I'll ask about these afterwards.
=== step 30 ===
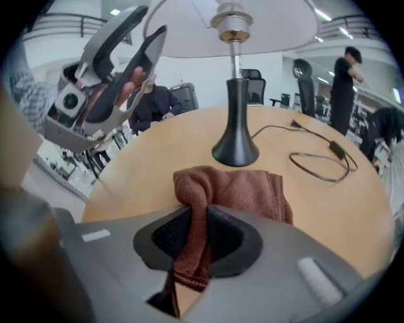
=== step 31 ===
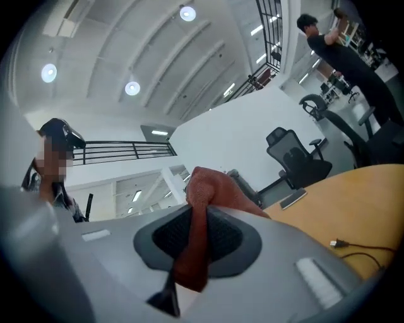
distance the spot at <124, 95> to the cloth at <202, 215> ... 189.0 inches
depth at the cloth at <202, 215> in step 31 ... 3.9 inches
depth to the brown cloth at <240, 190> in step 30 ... 4.0 inches
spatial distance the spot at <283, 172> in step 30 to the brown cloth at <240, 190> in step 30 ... 3.8 inches
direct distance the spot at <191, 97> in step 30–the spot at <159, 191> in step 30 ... 82.0 inches
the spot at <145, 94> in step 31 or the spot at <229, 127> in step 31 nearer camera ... the spot at <229, 127> in step 31
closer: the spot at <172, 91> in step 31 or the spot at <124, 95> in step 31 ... the spot at <124, 95> in step 31
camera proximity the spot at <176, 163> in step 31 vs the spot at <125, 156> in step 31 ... the spot at <125, 156> in step 31
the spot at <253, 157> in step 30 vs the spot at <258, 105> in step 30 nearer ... the spot at <253, 157> in step 30
